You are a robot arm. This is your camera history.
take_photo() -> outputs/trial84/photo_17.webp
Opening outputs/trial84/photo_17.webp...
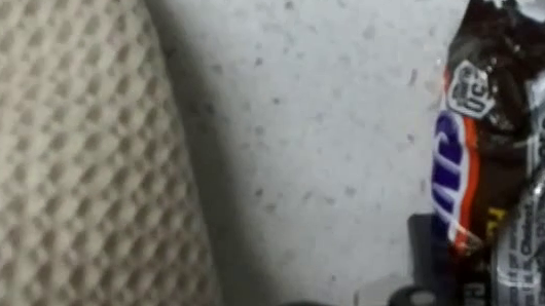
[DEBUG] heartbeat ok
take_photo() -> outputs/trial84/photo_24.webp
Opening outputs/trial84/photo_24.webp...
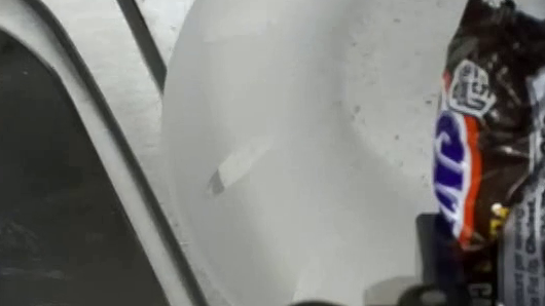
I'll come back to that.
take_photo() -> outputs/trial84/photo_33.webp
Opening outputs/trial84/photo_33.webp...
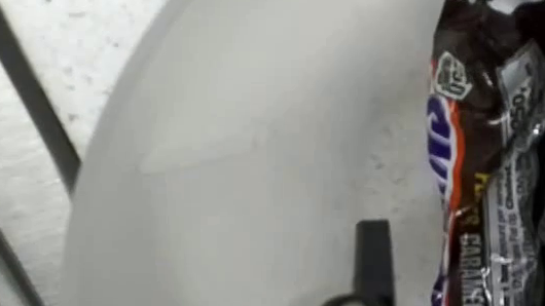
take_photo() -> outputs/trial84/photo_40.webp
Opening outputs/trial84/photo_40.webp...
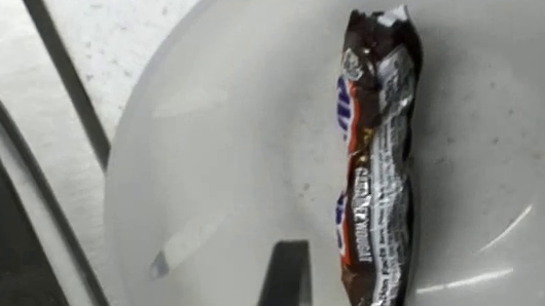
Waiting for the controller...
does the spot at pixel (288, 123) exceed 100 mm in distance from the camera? Yes
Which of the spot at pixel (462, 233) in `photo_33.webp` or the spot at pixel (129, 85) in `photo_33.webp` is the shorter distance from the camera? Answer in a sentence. The nearer to the camera, of the spot at pixel (462, 233) in `photo_33.webp` and the spot at pixel (129, 85) in `photo_33.webp`, is the spot at pixel (462, 233) in `photo_33.webp`.
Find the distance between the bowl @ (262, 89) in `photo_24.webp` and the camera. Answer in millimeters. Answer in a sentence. The bowl @ (262, 89) in `photo_24.webp` lies at roughly 291 mm from the camera.
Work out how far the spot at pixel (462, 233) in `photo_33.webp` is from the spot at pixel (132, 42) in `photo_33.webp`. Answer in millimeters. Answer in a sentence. As the crow flies, the spot at pixel (462, 233) in `photo_33.webp` to the spot at pixel (132, 42) in `photo_33.webp` is 102 mm.
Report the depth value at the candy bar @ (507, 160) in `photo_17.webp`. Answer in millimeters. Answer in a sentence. Relative to the camera, the candy bar @ (507, 160) in `photo_17.webp` sits at a depth of 138 mm.
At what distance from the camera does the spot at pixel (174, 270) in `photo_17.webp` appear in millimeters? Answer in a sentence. The estimated depth of the spot at pixel (174, 270) in `photo_17.webp` from the camera is 151 mm.
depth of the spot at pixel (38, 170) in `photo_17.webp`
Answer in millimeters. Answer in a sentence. The spot at pixel (38, 170) in `photo_17.webp` appears at a camera distance of 140 mm.
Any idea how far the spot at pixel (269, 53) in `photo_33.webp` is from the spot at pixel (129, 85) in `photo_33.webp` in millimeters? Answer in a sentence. Measured in 3D, the distance from the spot at pixel (269, 53) in `photo_33.webp` to the spot at pixel (129, 85) in `photo_33.webp` is 40 mm.
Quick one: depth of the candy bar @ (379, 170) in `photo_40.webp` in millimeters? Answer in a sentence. The estimated depth of the candy bar @ (379, 170) in `photo_40.webp` from the camera is 287 mm.
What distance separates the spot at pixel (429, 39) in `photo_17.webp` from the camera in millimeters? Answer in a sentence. Measured from the camera, the spot at pixel (429, 39) in `photo_17.webp` is 168 mm away.
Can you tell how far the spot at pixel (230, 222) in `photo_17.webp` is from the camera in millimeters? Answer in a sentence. The spot at pixel (230, 222) in `photo_17.webp` sits 178 mm from the camera.
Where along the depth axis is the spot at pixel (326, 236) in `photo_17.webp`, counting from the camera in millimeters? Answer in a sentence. The scene depth at the spot at pixel (326, 236) in `photo_17.webp` is 176 mm.
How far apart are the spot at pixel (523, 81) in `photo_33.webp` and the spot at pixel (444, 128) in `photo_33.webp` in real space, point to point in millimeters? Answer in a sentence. The Euclidean distance from the spot at pixel (523, 81) in `photo_33.webp` to the spot at pixel (444, 128) in `photo_33.webp` measures 21 mm.
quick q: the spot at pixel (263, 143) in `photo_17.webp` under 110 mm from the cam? No
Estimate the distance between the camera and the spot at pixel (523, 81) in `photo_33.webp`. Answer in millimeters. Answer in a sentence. The depth of the spot at pixel (523, 81) in `photo_33.webp` is 166 mm.
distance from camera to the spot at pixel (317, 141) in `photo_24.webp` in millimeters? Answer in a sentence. Relative to the camera, the spot at pixel (317, 141) in `photo_24.webp` sits at a depth of 312 mm.
